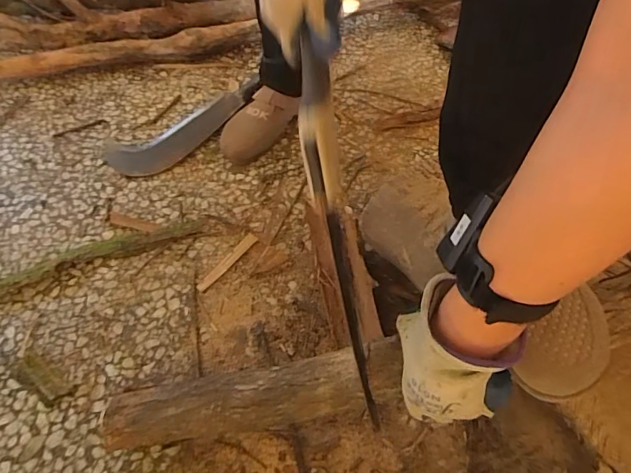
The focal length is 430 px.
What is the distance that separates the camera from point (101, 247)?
0.655m

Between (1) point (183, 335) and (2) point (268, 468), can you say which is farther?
(1) point (183, 335)

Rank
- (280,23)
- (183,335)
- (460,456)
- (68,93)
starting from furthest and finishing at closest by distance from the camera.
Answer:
1. (68,93)
2. (183,335)
3. (460,456)
4. (280,23)

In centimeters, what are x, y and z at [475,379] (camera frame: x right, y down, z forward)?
(12.7, 11.0, 34.3)

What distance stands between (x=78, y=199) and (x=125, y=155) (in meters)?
0.101

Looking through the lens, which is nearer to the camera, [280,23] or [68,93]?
[280,23]

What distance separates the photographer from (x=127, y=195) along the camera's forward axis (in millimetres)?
704

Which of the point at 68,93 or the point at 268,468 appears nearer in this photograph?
the point at 268,468

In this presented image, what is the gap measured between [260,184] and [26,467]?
436 mm

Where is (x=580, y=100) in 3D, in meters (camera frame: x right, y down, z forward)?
(0.127, -0.065, 0.190)

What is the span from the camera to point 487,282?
0.275 m

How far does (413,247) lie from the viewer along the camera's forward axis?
50.1cm

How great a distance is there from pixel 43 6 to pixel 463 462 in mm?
1089

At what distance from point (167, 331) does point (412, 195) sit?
35.7 cm

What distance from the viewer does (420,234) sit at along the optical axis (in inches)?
19.58

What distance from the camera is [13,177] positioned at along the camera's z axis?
71.6cm

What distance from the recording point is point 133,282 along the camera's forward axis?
2.064ft

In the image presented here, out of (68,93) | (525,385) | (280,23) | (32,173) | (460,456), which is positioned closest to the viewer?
(525,385)

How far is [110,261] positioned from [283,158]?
11.85 inches

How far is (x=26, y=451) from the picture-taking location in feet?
1.734

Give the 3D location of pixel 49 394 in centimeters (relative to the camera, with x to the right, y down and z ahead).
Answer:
(-30.0, 17.5, 55.5)

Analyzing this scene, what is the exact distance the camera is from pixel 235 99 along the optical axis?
77.9cm

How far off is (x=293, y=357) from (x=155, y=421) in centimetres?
16.5
